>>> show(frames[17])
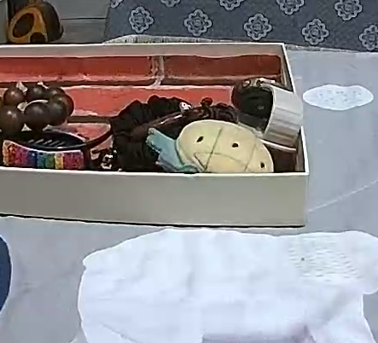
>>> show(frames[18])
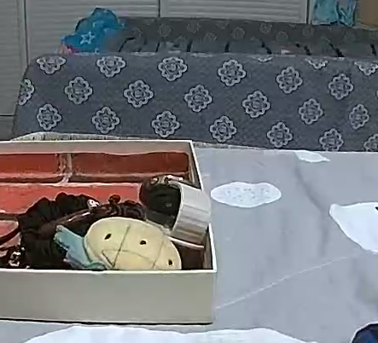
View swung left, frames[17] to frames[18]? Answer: No
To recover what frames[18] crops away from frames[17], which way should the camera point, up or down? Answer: Down
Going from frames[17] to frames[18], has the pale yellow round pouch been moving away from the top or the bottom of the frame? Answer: The top
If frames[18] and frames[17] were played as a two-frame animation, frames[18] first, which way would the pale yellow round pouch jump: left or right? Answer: Right
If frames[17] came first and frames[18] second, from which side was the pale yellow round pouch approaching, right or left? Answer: Right
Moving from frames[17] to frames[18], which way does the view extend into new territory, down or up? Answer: Up
